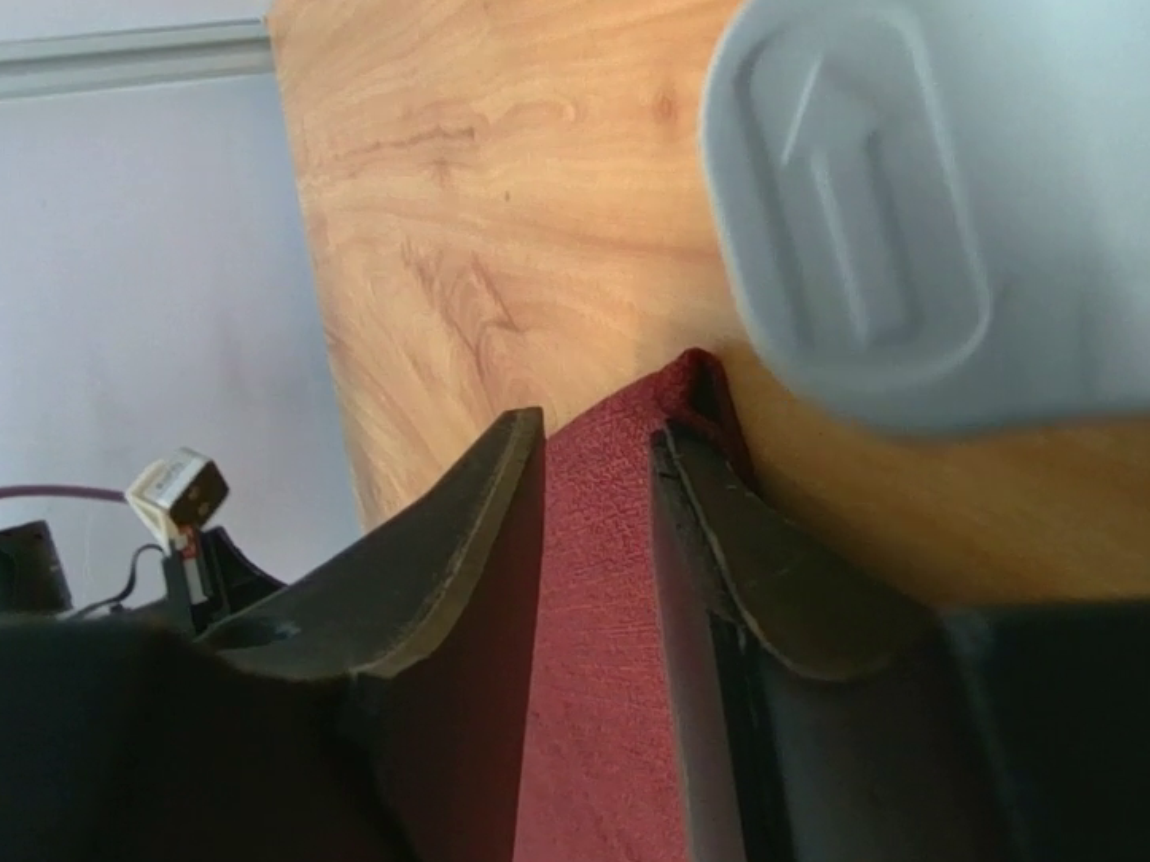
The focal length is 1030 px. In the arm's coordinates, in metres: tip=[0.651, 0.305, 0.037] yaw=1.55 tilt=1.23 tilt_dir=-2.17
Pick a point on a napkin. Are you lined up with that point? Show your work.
Napkin: at (586, 695)
Going straight down, the gripper lands at: (635, 420)
Offset right in the image: about -0.014 m
Offset up in the image: about -0.058 m
Image right, in the arm's axes = (cos(yaw), sin(yaw)) = (cos(1.55), sin(1.55)) = (0.021, 1.000)
Image up, in the arm's axes = (-sin(yaw), cos(yaw)) = (-1.000, 0.021)
Move = offset right * image right + offset up * image up = -0.014 * (0.021, 1.000) + (-0.058) * (-1.000, 0.021) = (0.058, -0.015) m
Target = tip + move = (0.651, 0.305) + (0.058, -0.015) = (0.709, 0.290) m
Length of the move = sqrt(0.058^2 + (-0.015)^2) = 0.060 m
Lined up (within 0.02 m)? 0.060 >= 0.02, so no
